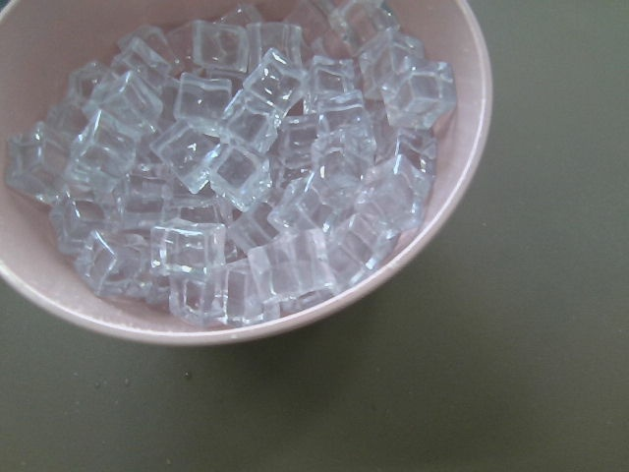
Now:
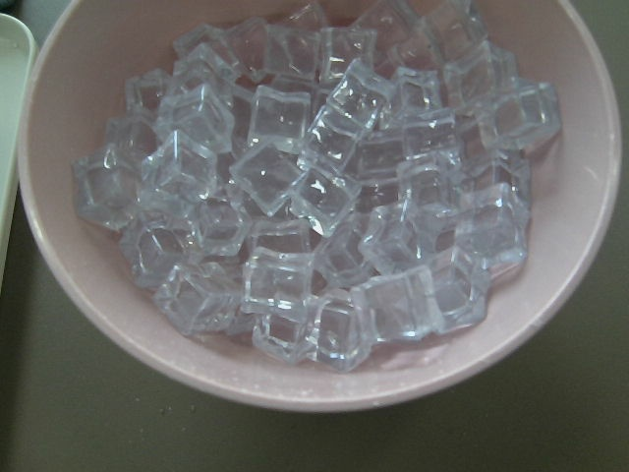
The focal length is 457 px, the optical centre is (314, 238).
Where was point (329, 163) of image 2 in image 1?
[245, 142]
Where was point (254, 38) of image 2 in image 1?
[189, 37]
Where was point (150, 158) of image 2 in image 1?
[80, 138]
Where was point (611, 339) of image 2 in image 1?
[539, 320]
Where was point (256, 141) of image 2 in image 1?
[178, 123]
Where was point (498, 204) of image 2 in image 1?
[394, 173]
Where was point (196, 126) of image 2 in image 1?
[121, 108]
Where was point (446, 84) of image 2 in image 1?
[362, 72]
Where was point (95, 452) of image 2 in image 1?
[32, 422]
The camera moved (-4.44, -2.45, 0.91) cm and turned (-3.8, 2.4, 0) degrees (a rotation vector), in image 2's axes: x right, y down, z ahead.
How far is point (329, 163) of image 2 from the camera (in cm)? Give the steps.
Same point in image 1: (245, 142)
Lens distortion: small
With the camera's turn undone = (245, 142) rotated by (3.8, -2.4, 0) degrees = (224, 109)
Disparity in x = 224 − 329 = -105 px
Pixels from centre = 224 − 314 = -90 px
Depth = (focal length × move right − pixels from centre × move ahead) / disparity = (457 × (-4.44) − (-90) × 0.91) / (-105) = (-2029.08 − (-81.9)) / (-105) = -1947.18 / (-105) = 18.5 cm
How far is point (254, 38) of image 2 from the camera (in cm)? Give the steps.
Same point in image 1: (189, 37)
Lens distortion: small
With the camera's turn undone = (189, 37) rotated by (3.8, -2.4, 0) degrees = (164, -3)
Disparity in x = 164 − 254 = -90 px
Pixels from centre = 164 − 314 = -150 px
Depth = (focal length × move right − pixels from centre × move ahead) / disparity = (457 × (-4.44) − (-150) × 0.91) / (-90) = (-2029.08 − (-136.5)) / (-90) = -1892.58 / (-90) = 21.0 cm
